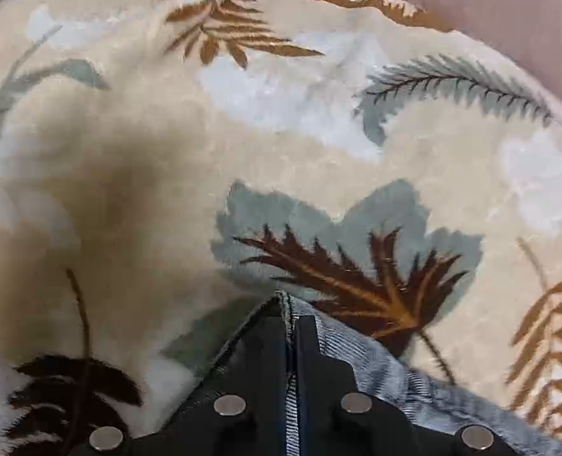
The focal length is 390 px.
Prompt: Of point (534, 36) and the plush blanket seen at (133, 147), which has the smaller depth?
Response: the plush blanket seen at (133, 147)

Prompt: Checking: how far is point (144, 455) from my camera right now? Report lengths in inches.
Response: 2.4 in

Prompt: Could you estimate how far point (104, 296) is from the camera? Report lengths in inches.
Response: 6.0 in

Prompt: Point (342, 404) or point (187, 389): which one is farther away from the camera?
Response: point (187, 389)

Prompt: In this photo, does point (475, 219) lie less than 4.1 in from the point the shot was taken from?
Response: no

